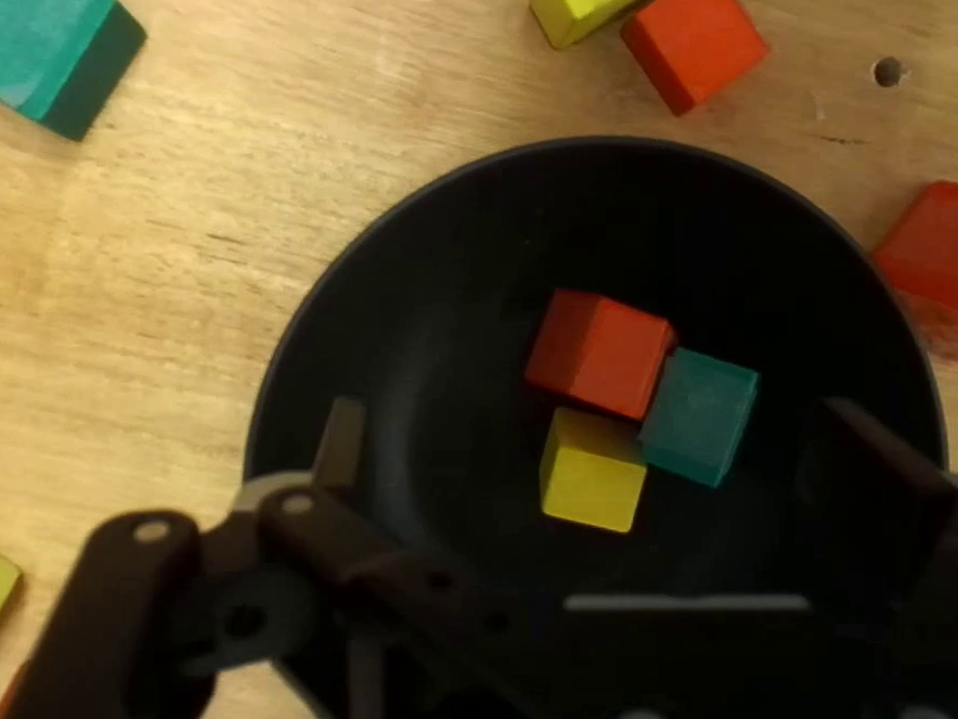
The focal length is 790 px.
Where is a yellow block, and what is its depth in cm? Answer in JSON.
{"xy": [592, 461], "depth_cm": 22.6}
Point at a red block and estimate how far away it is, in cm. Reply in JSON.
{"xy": [602, 347], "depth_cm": 21.5}
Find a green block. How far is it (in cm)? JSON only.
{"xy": [707, 390], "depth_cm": 21.7}
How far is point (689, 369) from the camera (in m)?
0.22
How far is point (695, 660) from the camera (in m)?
0.09
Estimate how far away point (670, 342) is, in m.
0.22
